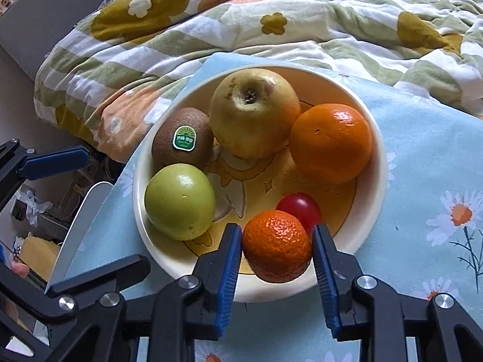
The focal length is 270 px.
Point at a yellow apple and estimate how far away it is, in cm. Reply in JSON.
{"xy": [254, 118], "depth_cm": 17.9}
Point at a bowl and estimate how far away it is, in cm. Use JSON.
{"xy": [376, 173], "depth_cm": 16.9}
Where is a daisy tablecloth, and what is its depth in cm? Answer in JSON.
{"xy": [468, 173], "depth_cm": 18.8}
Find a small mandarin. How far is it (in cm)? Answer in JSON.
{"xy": [277, 245], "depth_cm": 11.0}
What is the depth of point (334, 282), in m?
0.08
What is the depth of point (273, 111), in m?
0.18
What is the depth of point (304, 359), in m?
0.15
